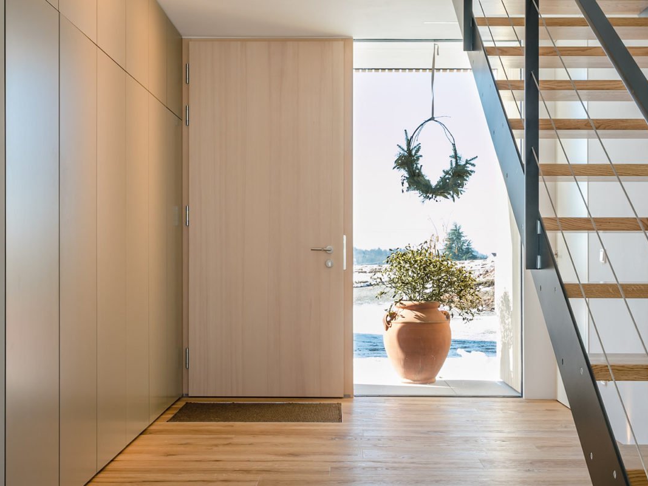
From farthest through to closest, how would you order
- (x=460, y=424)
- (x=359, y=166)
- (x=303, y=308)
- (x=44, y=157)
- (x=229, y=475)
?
(x=359, y=166) → (x=303, y=308) → (x=460, y=424) → (x=229, y=475) → (x=44, y=157)

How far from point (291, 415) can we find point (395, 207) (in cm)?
223

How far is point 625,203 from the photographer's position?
3.27 meters

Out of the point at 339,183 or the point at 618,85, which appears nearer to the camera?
the point at 618,85

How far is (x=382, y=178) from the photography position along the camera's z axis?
5407 mm

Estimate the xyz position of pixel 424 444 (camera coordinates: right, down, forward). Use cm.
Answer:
(51, 103, 325)

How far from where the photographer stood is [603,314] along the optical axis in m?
3.51

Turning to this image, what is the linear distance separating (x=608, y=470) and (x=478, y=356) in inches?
153

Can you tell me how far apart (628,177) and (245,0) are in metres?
2.31

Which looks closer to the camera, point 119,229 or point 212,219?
point 119,229

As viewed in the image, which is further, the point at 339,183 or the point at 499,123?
the point at 339,183

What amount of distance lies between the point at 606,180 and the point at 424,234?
2.96 m

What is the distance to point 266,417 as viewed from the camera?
150 inches

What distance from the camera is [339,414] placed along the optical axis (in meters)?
3.86

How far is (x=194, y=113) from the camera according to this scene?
4.33m

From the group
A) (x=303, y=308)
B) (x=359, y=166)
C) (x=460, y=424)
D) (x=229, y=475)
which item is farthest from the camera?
(x=359, y=166)

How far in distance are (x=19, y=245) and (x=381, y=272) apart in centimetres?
308

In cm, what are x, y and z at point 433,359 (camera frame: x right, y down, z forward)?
(79, 85, 460)

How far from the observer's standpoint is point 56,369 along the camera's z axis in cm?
240

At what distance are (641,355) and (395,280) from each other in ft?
8.81

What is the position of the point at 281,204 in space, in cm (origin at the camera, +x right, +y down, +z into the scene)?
(-29, -26, 431)

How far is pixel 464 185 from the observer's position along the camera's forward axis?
4.84m

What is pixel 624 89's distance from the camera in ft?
8.49
